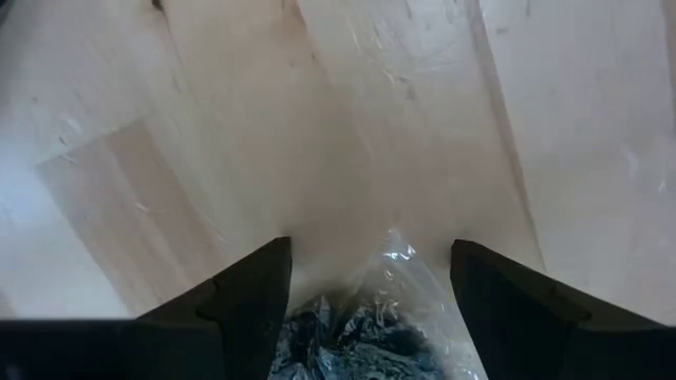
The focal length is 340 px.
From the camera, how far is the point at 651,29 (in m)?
0.082

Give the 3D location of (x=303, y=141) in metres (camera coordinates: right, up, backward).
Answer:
(-0.009, 0.013, -0.089)

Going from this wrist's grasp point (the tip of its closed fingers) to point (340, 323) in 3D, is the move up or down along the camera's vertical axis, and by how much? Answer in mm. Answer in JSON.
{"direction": "down", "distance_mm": 22}

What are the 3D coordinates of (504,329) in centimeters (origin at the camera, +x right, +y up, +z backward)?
(3.8, -3.1, -7.7)

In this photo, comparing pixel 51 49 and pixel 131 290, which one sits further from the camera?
pixel 131 290

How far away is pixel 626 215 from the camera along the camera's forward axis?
0.096 metres

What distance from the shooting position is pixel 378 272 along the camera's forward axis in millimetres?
101

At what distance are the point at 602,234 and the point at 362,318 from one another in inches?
2.90

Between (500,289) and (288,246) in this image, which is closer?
(500,289)

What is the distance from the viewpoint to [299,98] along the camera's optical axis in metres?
0.086

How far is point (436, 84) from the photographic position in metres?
0.085

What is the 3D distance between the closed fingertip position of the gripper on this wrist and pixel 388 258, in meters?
0.010

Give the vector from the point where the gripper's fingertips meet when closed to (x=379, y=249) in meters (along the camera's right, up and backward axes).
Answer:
(0.001, 0.002, 0.010)

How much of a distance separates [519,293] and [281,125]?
0.219 ft

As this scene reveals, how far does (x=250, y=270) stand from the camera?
0.080 metres

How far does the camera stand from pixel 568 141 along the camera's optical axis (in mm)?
90

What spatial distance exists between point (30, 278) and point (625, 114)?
0.172m

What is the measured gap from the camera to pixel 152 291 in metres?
0.103

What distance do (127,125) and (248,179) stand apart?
0.110 ft

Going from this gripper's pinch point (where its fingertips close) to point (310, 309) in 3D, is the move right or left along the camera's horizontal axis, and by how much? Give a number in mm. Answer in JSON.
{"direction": "left", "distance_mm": 19}

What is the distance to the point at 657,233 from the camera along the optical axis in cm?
9.8

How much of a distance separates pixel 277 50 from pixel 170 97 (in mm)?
29

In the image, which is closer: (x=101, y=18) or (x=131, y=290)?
(x=101, y=18)

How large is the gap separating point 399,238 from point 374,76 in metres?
0.045

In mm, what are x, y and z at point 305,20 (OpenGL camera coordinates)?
(-8, 40, -81)
